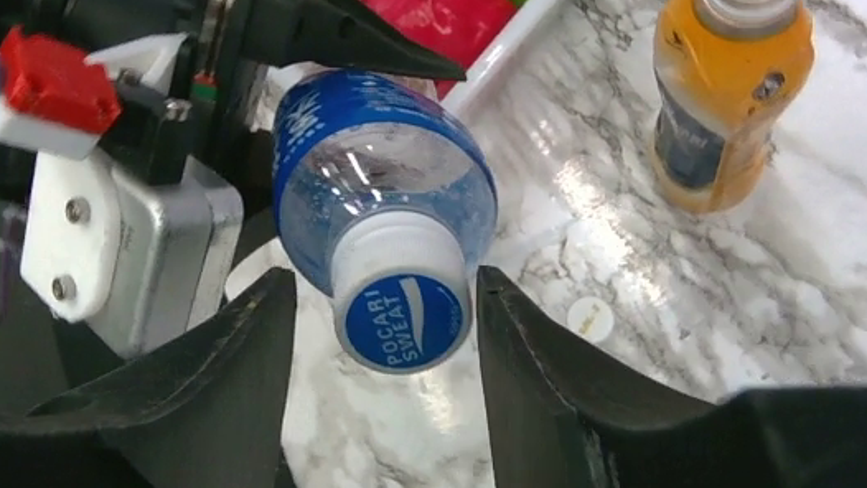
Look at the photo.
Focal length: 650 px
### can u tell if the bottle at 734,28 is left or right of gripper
right

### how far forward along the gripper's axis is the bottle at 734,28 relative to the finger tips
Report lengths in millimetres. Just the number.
112

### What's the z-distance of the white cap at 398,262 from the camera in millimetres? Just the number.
132

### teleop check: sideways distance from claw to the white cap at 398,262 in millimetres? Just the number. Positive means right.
3

